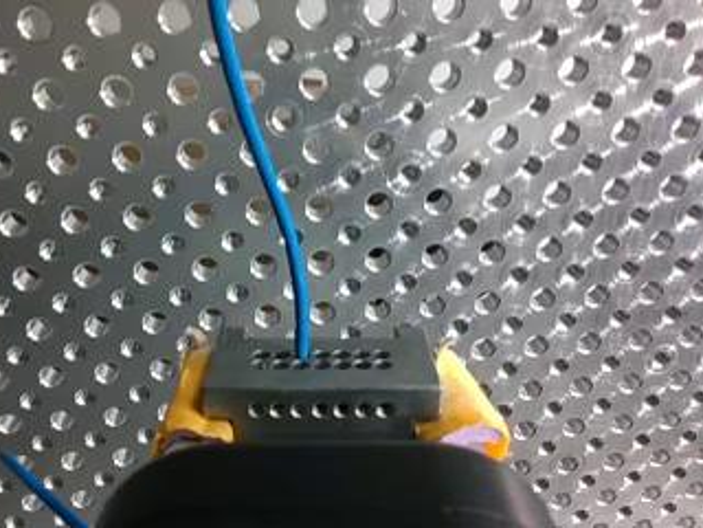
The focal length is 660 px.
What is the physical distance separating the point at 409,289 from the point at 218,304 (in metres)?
0.07

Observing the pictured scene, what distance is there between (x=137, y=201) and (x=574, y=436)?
19.7cm

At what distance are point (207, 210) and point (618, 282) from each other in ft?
0.49

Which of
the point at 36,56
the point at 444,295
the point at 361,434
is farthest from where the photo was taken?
the point at 444,295

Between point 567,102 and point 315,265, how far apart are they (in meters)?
0.10

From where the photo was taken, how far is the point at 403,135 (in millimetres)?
215

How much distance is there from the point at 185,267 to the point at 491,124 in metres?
0.11

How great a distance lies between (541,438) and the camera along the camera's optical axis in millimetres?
277

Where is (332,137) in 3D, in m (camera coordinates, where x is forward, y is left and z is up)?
(0.213, 0.006, 0.040)

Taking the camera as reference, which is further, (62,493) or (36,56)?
(62,493)

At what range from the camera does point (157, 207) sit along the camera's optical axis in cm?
21.5

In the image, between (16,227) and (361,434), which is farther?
(16,227)

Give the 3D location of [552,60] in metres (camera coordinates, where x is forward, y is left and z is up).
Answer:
(0.211, -0.062, 0.063)

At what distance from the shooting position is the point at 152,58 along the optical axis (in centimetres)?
19.8

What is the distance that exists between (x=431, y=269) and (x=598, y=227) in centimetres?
5.9

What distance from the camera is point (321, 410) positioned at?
0.380ft

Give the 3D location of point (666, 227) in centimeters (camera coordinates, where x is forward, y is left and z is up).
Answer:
(24.1, -11.0, 1.3)

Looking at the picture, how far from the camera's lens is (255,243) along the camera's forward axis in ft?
0.74

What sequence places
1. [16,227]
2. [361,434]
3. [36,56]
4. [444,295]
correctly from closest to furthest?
1. [361,434]
2. [36,56]
3. [16,227]
4. [444,295]

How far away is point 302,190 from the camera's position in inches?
8.61

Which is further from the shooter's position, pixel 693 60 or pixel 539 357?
pixel 539 357

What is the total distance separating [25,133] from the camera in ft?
0.66

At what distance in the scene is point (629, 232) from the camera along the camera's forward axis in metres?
0.24
